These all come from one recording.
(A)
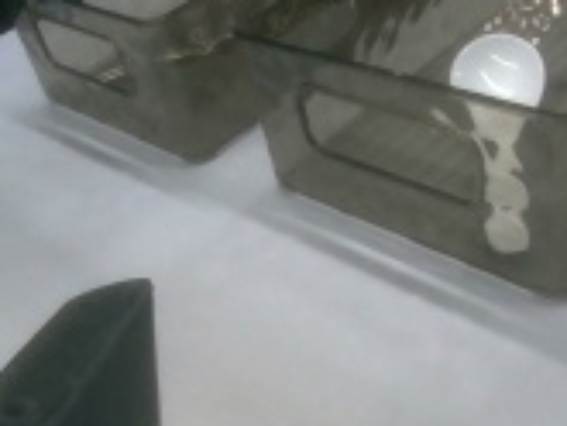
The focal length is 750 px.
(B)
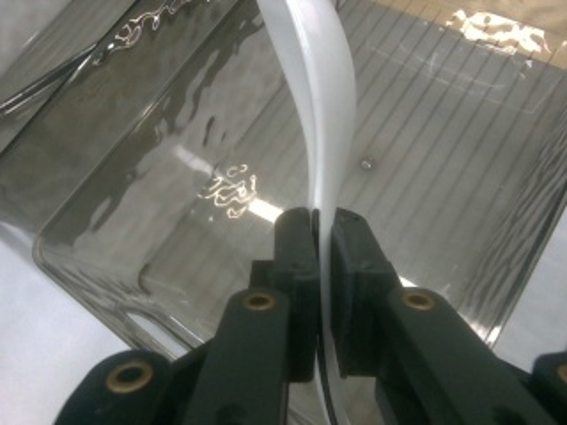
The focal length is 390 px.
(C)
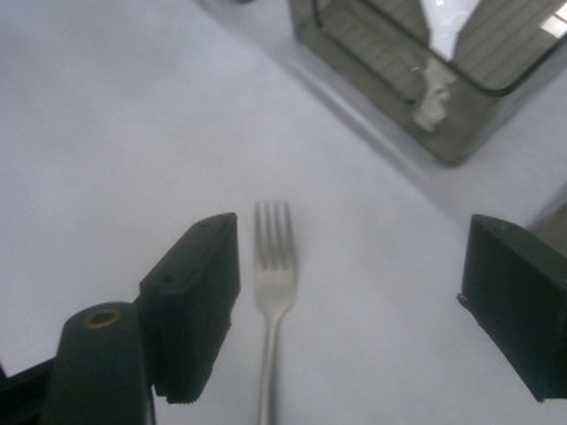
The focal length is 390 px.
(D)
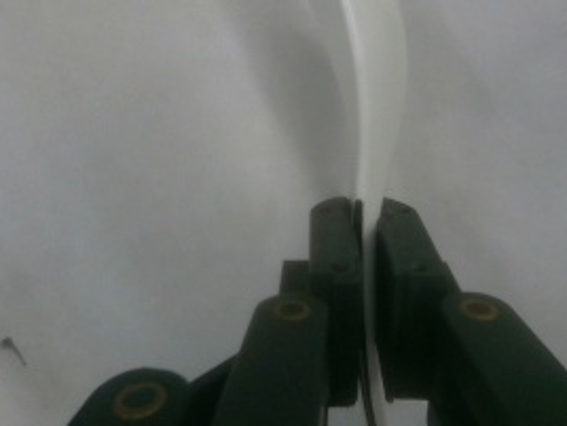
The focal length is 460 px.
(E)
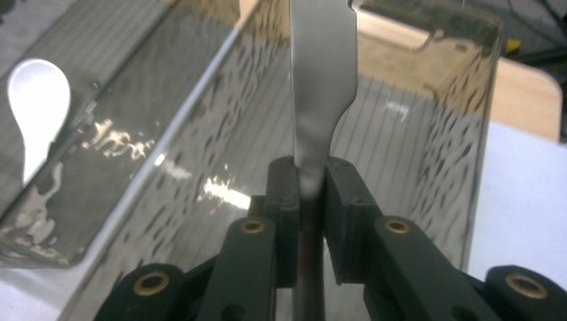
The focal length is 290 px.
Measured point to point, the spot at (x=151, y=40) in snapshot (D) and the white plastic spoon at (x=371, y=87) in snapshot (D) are 6.9 centimeters apart.
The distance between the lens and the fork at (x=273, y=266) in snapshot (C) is 22.4 centimeters.
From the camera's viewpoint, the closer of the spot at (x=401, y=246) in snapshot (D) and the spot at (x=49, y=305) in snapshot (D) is the spot at (x=401, y=246) in snapshot (D).
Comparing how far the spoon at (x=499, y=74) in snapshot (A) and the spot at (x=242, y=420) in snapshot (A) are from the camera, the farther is the spoon at (x=499, y=74) in snapshot (A).
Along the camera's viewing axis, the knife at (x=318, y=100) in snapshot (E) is 9.5 centimeters out.
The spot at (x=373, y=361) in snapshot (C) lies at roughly 19.9 centimeters from the camera.
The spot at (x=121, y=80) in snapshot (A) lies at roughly 37.8 centimeters from the camera.
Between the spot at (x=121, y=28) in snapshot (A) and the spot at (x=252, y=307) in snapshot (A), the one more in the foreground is the spot at (x=252, y=307) in snapshot (A).
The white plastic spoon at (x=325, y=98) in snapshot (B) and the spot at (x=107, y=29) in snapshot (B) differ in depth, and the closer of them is the white plastic spoon at (x=325, y=98) in snapshot (B).
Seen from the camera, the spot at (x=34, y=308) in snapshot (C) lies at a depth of 23.7 centimeters.
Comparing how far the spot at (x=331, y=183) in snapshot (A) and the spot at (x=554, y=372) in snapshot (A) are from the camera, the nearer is the spot at (x=554, y=372) in snapshot (A).
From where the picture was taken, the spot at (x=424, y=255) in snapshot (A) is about 29.2 centimeters away.
